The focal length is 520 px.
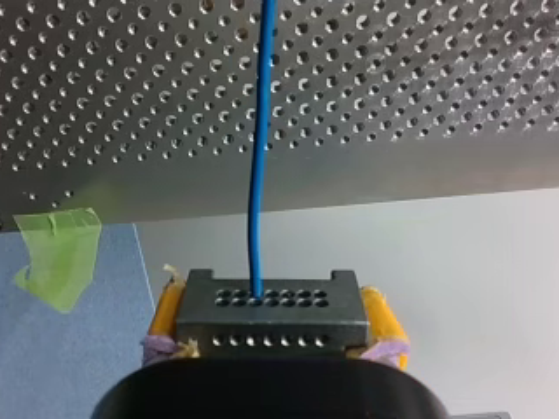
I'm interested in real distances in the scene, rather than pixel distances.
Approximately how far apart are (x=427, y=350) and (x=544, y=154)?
418mm

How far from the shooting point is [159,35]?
0.35 meters

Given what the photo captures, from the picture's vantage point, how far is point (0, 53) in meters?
0.36

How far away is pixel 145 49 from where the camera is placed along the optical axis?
0.36m

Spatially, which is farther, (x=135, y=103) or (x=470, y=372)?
(x=470, y=372)

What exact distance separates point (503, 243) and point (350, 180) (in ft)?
1.05

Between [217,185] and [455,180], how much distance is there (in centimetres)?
19.8

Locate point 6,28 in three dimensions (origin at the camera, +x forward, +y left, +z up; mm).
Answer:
(345, 179, 118)

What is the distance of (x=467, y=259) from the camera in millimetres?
676

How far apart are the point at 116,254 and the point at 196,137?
0.21 metres

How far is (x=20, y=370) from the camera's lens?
0.59 metres

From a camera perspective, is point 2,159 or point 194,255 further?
point 194,255

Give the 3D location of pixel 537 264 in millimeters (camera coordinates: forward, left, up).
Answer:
(686, -331, -71)

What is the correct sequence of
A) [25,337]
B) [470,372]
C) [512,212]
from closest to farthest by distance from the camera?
[25,337] < [512,212] < [470,372]

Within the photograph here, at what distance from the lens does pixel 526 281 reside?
70.2 centimetres

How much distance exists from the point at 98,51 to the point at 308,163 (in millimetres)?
175

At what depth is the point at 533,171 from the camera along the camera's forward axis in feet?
1.45

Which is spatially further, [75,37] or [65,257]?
[65,257]

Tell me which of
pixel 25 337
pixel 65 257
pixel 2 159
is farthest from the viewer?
pixel 25 337

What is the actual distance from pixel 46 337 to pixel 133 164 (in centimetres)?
28.3

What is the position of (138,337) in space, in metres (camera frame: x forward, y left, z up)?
(0.601, 0.163, -0.149)

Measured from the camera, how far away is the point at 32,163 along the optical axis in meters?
0.41

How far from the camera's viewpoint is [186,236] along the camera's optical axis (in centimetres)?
62.6
